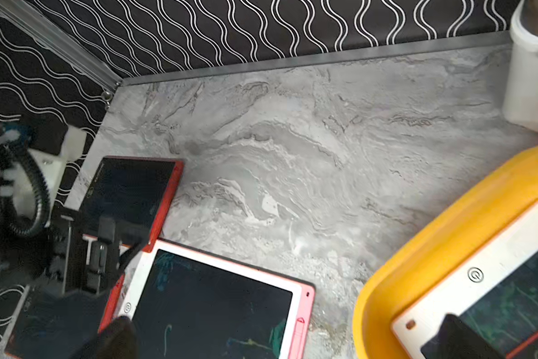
The pink-framed tablet at pixel (221, 317): how far in front of the fingers, along the direction the hand points in m? Answer: around 0.199 metres
how far is the larger white-framed tablet at pixel (525, 239) off the gripper centerline, left or right in m? Answer: right by 0.221 metres
Estimate depth: the larger white-framed tablet at pixel (525, 239). (in m) Answer: around 0.290 metres
Does reaching the pink-framed tablet at pixel (221, 317) mean moving the hand left or right? Answer: left
